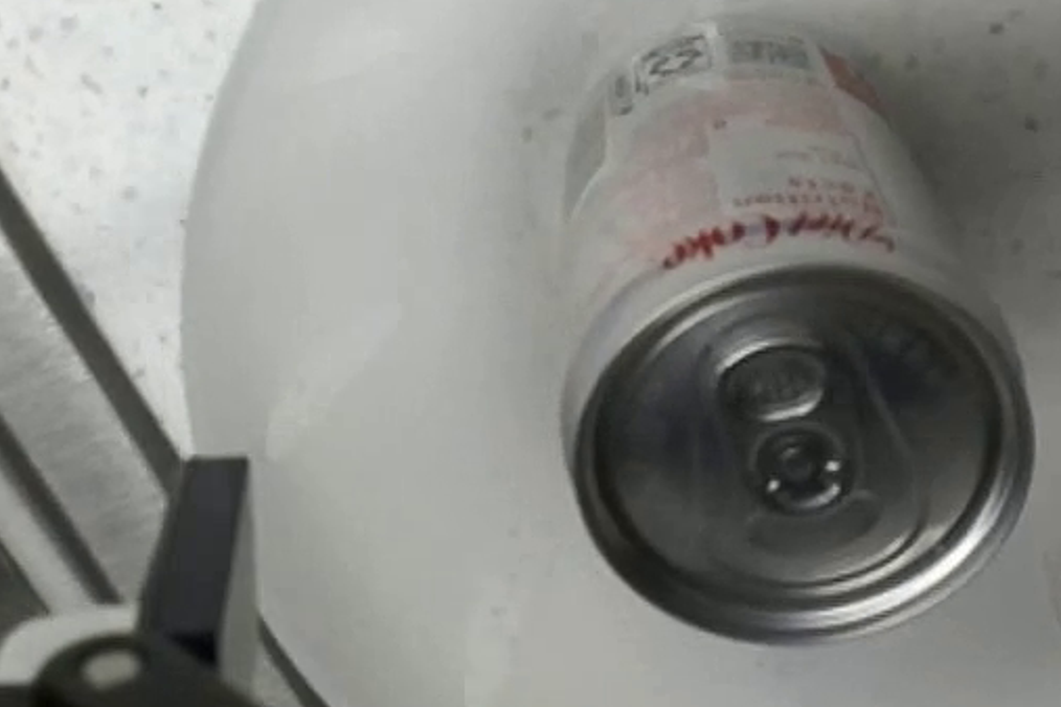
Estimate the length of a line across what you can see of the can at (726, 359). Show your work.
Physical size ≈ 5.2 cm
Endpoints: (566, 449), (951, 234)
Size in the image = sqrt((951 - 566)^2 + (449 - 234)^2) = 441 px
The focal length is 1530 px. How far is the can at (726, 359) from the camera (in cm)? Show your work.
Distance from the camera = focal length * physical size / size in the image = 1530 * 5.2 / 441 = 18.0 cm
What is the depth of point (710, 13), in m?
0.268
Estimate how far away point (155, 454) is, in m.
0.317
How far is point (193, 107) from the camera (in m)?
0.286
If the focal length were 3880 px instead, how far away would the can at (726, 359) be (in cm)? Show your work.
Distance from the camera = focal length * physical size / size in the image = 3880 * 5.2 / 441 = 45.8 cm
